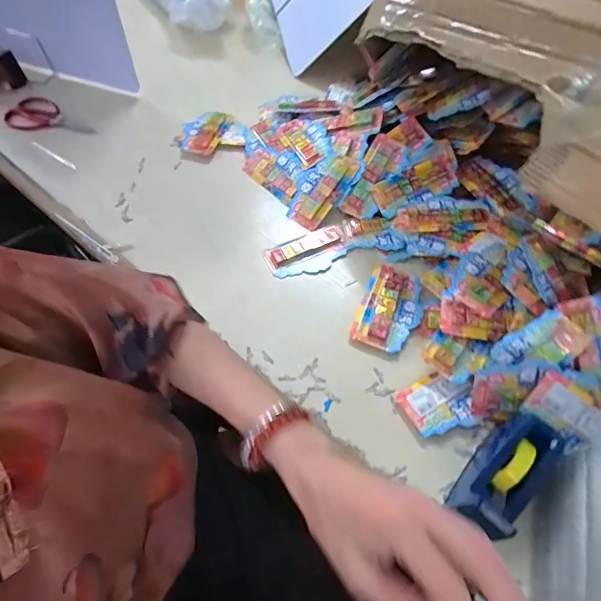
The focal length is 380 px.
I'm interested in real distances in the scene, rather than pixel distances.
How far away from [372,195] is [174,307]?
44.2 cm

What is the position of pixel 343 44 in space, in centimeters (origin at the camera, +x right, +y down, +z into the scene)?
(9.8, -58.1, 86.8)

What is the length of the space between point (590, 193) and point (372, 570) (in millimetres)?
388

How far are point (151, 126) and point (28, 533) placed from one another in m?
0.76

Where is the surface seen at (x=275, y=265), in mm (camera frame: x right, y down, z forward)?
(-40, -57, 622)

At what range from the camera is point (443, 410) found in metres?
0.49

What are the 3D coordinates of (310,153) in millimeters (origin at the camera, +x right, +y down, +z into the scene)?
(19, -272, 708)

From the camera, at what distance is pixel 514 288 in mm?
491

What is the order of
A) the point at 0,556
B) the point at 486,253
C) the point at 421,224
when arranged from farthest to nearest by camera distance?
the point at 421,224, the point at 486,253, the point at 0,556

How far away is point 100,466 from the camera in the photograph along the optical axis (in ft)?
0.77

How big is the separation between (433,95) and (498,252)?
0.959ft

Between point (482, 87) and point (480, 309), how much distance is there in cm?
36.5

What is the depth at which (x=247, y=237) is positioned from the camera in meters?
0.66

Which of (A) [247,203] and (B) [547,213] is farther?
(A) [247,203]

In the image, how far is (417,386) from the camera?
512mm

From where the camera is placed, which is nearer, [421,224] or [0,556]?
[0,556]

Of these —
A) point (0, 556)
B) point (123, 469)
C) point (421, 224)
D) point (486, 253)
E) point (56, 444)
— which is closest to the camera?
point (0, 556)

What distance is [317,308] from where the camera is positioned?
57.9 cm

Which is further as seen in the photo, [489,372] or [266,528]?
[266,528]

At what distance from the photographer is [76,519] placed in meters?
0.21

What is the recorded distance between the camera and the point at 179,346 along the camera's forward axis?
33.0cm

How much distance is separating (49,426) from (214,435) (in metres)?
0.40

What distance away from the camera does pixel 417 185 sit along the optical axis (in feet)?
2.15
